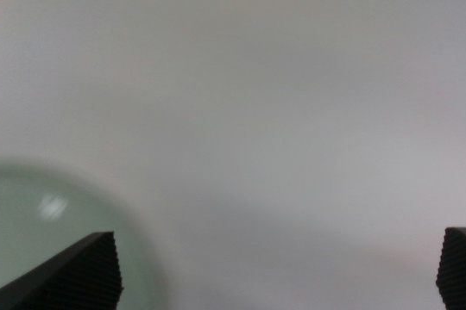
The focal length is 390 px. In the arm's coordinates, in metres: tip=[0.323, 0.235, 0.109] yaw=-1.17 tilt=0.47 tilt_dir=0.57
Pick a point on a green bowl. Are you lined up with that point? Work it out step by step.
Green bowl: at (40, 228)
Where the gripper would land: (291, 229)
Gap right in the image ~ -0.146 m
Gap up in the image ~ -0.002 m
Image right, in the arm's axes = (cos(yaw), sin(yaw)) = (cos(-1.17), sin(-1.17)) = (0.390, -0.921)
Image up, in the arm's axes = (-sin(yaw), cos(yaw)) = (0.921, 0.390)
Move = gap right * image right + gap up * image up = -0.146 * (0.390, -0.921) + (-0.002) * (0.921, 0.390) = (-0.059, 0.134) m
New position = tip + move = (0.323, 0.235) + (-0.059, 0.134) = (0.264, 0.369) m
Length of the move = sqrt((-0.059)**2 + 0.134**2) = 0.146 m
Lined up (within 0.02 m)? 0.146 >= 0.02, so no
